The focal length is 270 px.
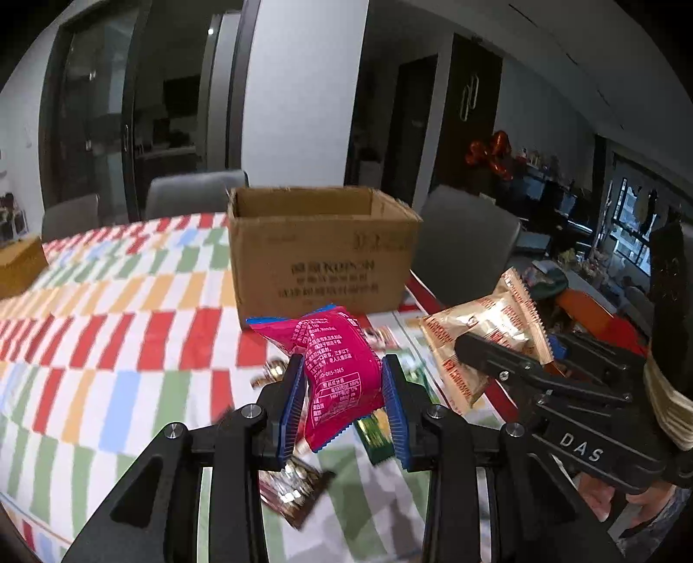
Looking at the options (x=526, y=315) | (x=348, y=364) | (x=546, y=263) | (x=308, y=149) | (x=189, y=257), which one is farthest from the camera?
(x=546, y=263)

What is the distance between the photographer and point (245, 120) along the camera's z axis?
1.11 m

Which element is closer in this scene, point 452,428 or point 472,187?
point 452,428

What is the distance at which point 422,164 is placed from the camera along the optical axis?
8.197 feet

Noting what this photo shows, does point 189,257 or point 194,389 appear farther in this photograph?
point 189,257

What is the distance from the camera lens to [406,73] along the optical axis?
2.46m

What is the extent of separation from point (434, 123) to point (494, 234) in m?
2.19

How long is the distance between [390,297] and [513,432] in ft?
1.05

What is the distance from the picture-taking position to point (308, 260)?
0.30m

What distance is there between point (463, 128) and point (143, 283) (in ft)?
9.13

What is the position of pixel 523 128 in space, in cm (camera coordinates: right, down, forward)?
(210.5, -194.1, 212.4)

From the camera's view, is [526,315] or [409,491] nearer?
[526,315]

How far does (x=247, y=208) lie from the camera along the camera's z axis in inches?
14.64

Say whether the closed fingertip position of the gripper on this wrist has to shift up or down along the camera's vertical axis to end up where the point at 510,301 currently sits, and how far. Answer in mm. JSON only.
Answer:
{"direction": "up", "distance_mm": 31}

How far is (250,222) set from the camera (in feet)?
0.82

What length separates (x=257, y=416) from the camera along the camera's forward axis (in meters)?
0.07

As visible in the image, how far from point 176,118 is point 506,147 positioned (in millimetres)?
4039

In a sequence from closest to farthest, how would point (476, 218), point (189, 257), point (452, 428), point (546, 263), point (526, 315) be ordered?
point (452, 428), point (526, 315), point (189, 257), point (476, 218), point (546, 263)

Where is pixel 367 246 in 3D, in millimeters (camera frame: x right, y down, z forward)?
(28, -57, 310)

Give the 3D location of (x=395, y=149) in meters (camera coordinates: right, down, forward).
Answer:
(0.701, -1.955, 3.151)

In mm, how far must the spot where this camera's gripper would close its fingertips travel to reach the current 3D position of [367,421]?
142

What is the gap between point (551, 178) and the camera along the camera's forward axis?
248.4 centimetres

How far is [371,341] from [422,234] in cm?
67.2

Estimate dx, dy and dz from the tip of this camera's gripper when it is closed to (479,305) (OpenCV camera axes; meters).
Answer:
(0.088, -0.028, 0.026)

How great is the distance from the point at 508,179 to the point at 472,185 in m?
0.42

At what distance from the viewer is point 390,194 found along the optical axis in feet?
11.27

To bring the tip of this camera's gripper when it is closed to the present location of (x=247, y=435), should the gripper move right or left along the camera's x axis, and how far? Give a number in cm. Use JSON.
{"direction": "left", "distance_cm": 2.8}
